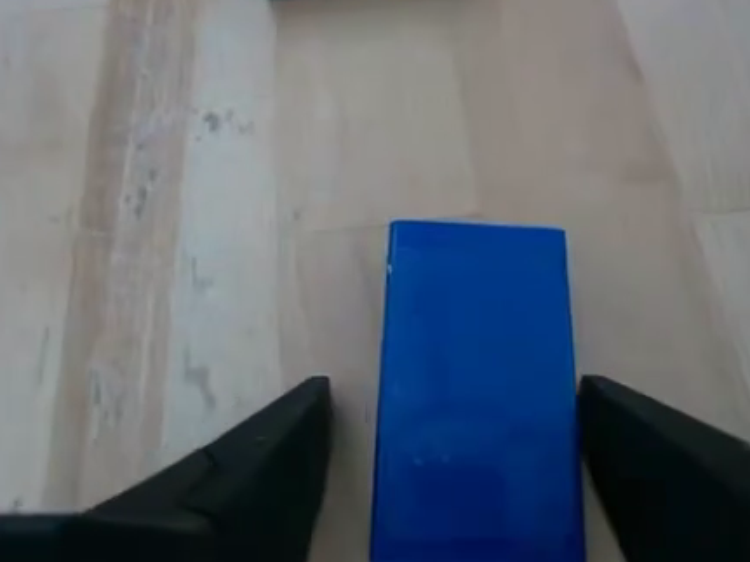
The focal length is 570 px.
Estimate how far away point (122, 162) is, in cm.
13.2
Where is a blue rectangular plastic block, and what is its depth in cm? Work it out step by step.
Pixel: (477, 432)
Endpoints: (379, 394), (574, 400)
Span in the image = √((574 − 379)² + (400 − 394)²) = 195 px
Physical span ≈ 3.2 cm
Distance from the camera = focal length × physical span / span in the image = 570 × 3.2 / 195 = 9.4 cm
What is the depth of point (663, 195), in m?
0.12
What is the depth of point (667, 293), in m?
0.12
